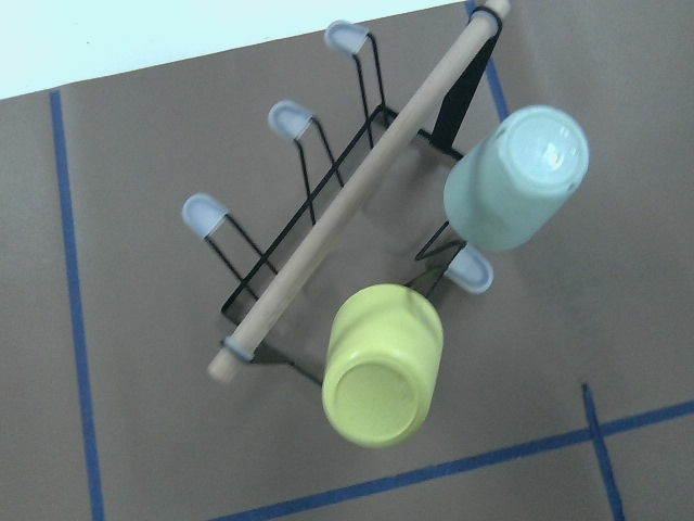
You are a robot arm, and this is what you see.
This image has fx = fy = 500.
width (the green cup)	0.055 m.
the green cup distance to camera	0.262 m.
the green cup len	0.088 m.
